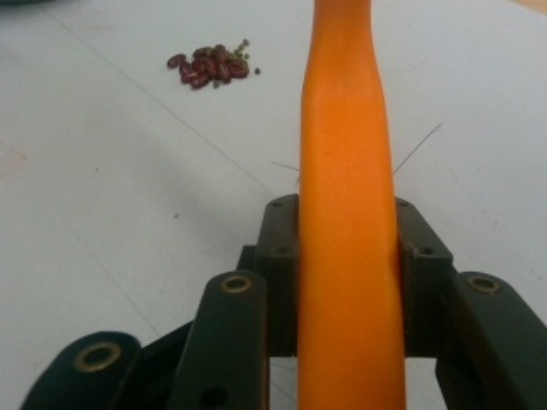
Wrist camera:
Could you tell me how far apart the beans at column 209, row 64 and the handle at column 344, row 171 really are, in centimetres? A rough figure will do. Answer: 22cm.
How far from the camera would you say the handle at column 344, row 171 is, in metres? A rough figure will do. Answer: 0.09m.
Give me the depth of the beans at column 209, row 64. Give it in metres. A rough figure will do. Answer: 0.28m.
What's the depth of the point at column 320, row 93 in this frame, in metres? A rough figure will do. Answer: 0.10m.
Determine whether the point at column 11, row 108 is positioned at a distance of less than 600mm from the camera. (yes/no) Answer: Yes.
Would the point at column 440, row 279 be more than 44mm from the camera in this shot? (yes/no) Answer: Yes.
